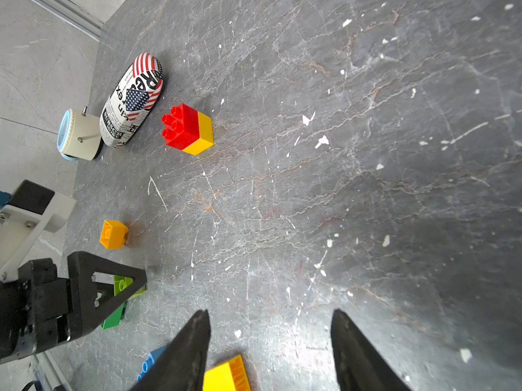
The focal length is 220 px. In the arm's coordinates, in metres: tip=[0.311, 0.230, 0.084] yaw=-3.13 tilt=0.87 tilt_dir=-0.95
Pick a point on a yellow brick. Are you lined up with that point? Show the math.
Yellow brick: at (226, 374)
Going straight down, the gripper lands at: (331, 292)
Offset right in the image: about -0.085 m
Offset up in the image: about -0.065 m
Image right, in the arm's axes = (cos(yaw), sin(yaw)) = (cos(-3.13), sin(-3.13)) = (-1.000, -0.012)
Image up, in the arm's axes = (-sin(yaw), cos(yaw)) = (0.012, -1.000)
Move = offset right * image right + offset up * image up = -0.085 * (-1.000, -0.012) + (-0.065) * (0.012, -1.000) = (0.084, 0.066) m
Target = tip + move = (0.311, 0.230) + (0.084, 0.066) = (0.395, 0.296) m
Distance to move = sqrt(0.084^2 + 0.066^2) = 0.107 m
Lined up (within 0.02 m)? 0.107 >= 0.02, so no
